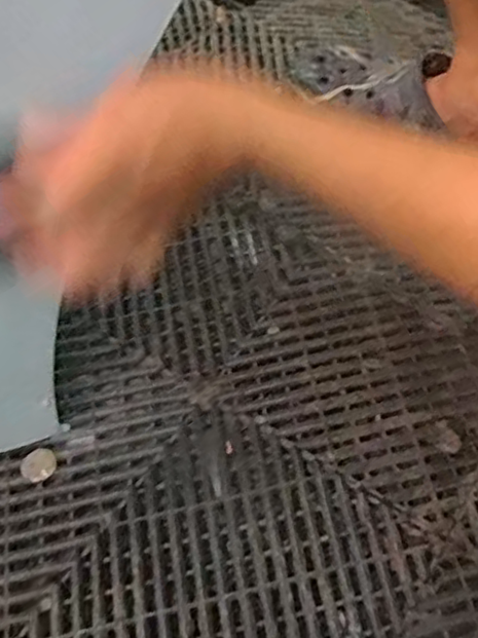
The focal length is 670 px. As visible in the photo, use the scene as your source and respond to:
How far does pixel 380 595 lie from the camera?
440 mm

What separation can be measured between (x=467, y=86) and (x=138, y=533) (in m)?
0.405

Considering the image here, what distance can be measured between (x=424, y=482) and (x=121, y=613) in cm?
21.8

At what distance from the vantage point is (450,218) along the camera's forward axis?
0.282 m

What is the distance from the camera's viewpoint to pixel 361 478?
1.566 feet

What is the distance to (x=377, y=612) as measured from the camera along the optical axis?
1.427 ft

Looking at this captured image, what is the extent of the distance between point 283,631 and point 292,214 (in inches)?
12.90

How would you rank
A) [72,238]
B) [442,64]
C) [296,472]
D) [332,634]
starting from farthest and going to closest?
1. [442,64]
2. [296,472]
3. [332,634]
4. [72,238]

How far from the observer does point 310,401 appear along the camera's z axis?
20.07 inches

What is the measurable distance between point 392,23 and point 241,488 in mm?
548

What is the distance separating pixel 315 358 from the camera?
529 mm

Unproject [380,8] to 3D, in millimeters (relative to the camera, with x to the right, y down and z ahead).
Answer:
(164, -360, 752)

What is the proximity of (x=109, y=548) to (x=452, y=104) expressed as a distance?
411 mm

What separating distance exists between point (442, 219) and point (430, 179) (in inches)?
1.03

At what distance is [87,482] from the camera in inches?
19.47

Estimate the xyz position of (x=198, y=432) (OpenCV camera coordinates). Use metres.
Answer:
(-0.028, 0.083, 0.509)

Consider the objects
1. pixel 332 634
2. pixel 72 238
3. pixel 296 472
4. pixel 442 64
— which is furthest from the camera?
pixel 442 64

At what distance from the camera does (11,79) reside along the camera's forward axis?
2.205 ft

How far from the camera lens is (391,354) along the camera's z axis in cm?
52.5

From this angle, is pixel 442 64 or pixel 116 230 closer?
pixel 116 230

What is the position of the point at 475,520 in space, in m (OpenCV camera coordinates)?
(0.163, 0.138, 0.454)

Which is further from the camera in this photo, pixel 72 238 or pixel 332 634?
pixel 332 634

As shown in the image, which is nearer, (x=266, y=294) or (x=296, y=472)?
(x=296, y=472)
